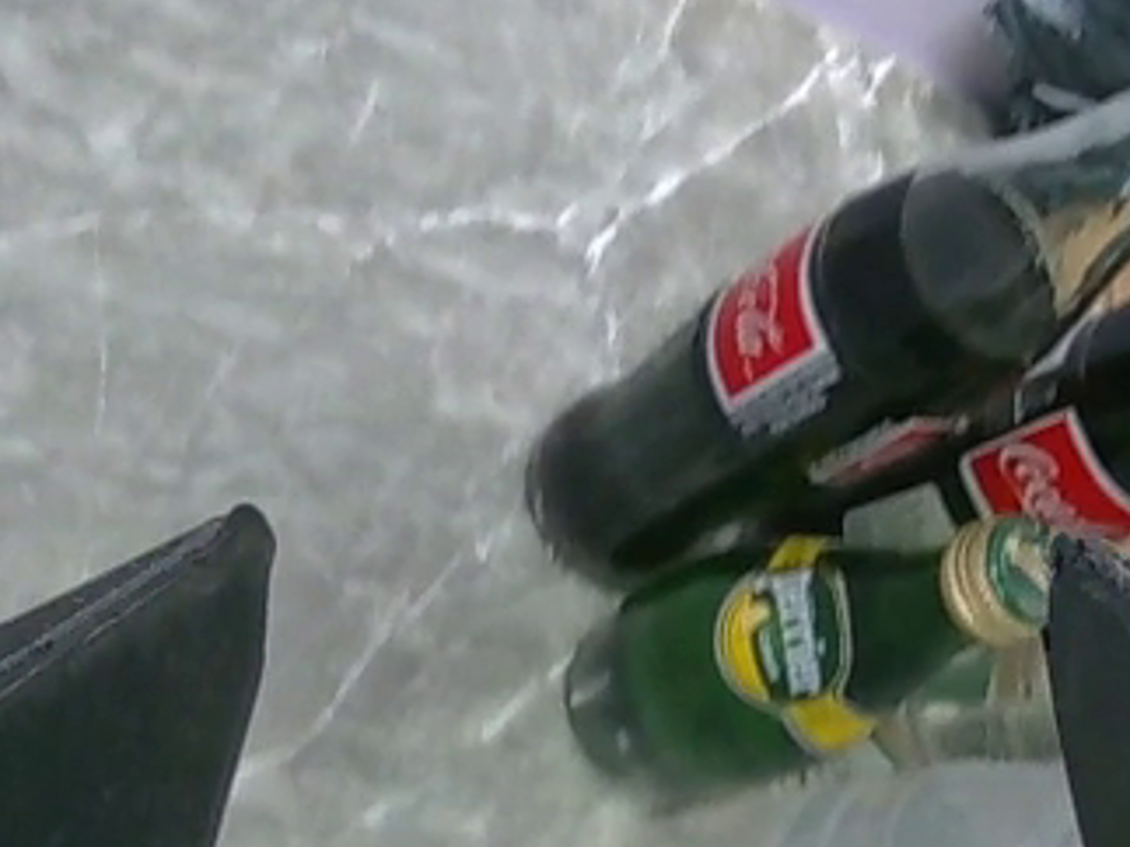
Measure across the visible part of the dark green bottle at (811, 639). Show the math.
Real span ≈ 5.5 cm
Edge pixels: (784, 542), (842, 747)
Span in pixels = √((842 - 784)² + (747 - 542)²) = 213 px
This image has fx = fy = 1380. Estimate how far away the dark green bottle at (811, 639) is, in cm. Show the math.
Distance from the camera = focal length · real span / span in pixels = 1380 · 5.5 / 213 = 35.6 cm
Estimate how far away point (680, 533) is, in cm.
41.0
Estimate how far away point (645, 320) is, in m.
0.507
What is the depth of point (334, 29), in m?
0.480
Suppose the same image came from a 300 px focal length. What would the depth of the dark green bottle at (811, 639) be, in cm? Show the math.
Distance from the camera = focal length · real span / span in pixels = 300 · 5.5 / 213 = 7.7 cm
